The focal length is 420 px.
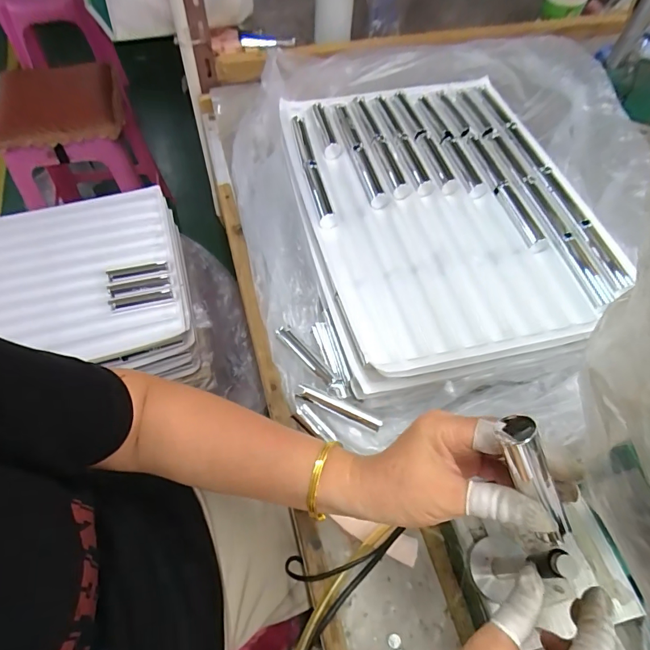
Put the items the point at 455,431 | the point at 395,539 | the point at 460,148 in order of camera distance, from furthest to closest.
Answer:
1. the point at 460,148
2. the point at 395,539
3. the point at 455,431

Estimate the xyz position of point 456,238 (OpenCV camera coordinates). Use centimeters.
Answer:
(14.7, -9.3, 48.6)

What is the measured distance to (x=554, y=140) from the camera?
23.33 inches

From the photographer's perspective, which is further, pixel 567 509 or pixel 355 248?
pixel 355 248

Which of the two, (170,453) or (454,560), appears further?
(454,560)

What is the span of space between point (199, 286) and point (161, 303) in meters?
0.19

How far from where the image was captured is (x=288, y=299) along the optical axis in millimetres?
489

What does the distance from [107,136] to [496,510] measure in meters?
1.20

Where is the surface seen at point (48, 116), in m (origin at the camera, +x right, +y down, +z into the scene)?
(-0.698, -0.518, 1.092)

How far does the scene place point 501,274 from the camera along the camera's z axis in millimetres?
462

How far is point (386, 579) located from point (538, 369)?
0.24 metres

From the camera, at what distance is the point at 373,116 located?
24.84 inches

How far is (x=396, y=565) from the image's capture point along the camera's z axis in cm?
37.5

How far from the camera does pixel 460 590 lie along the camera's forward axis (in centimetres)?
36.3

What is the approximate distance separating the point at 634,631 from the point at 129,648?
1.374 feet

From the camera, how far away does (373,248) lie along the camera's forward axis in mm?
468

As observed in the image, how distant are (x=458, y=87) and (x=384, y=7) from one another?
29.0 centimetres

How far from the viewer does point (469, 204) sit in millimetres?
516

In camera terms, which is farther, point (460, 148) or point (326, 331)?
point (460, 148)

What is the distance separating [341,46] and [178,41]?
0.28 m

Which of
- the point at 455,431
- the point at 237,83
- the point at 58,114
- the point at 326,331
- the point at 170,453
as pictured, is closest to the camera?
the point at 455,431

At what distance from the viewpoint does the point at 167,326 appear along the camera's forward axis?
60.8 centimetres

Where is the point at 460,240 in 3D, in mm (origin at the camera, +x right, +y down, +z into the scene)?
(151, -91, 484)
